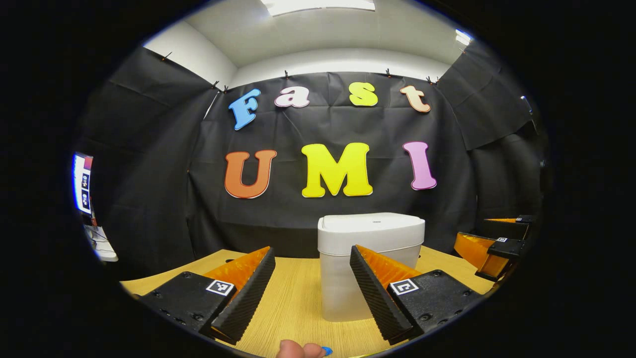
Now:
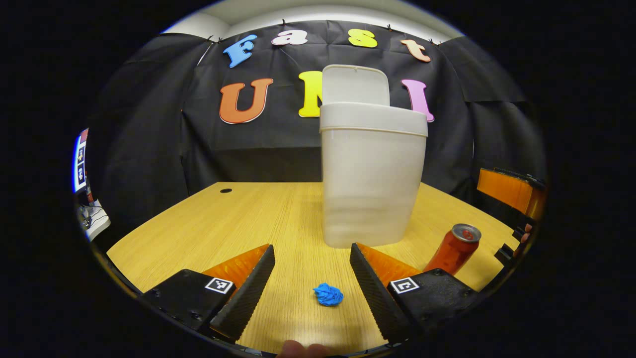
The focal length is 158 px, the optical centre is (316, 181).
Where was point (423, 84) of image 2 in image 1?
[425, 144]
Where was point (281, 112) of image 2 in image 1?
[285, 190]
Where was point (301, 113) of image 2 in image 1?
[304, 193]
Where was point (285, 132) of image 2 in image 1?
[289, 211]
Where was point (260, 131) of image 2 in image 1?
[264, 209]
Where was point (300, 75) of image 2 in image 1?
[303, 149]
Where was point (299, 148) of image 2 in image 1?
[302, 229]
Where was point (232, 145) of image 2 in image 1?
[237, 219]
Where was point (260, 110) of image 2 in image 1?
[264, 187]
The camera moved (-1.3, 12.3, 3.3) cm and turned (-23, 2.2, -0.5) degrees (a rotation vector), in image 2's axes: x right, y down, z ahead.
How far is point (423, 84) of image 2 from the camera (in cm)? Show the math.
Match in image 1: (425, 144)
Lens distortion: too large to triangulate
Depth by eye ~ 55.2 cm
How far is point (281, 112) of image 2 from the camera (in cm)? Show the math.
Match in image 1: (285, 190)
Lens distortion: too large to triangulate
Depth by eye ~ 67.0 cm
